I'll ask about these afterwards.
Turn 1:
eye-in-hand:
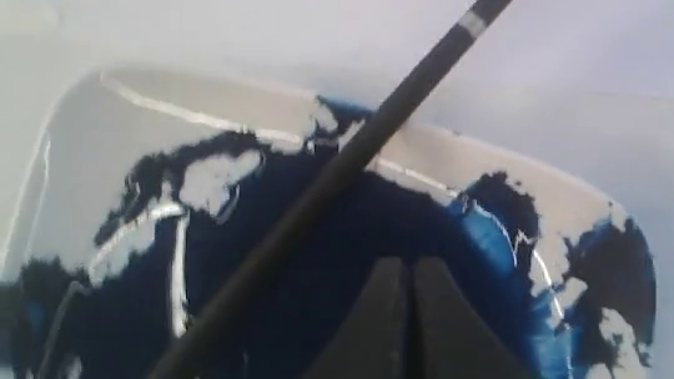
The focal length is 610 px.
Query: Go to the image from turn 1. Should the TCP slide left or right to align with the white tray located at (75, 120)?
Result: left
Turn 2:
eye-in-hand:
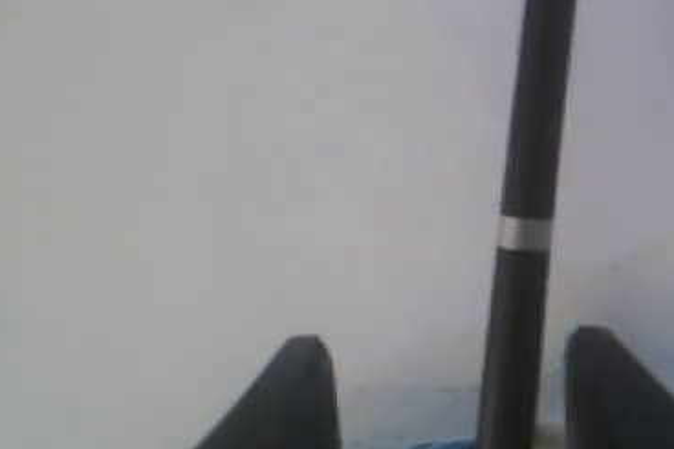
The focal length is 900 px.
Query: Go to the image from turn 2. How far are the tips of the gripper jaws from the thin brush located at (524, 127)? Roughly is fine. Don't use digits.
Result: six centimetres
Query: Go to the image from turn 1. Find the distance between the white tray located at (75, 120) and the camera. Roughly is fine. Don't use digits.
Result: twenty-six centimetres
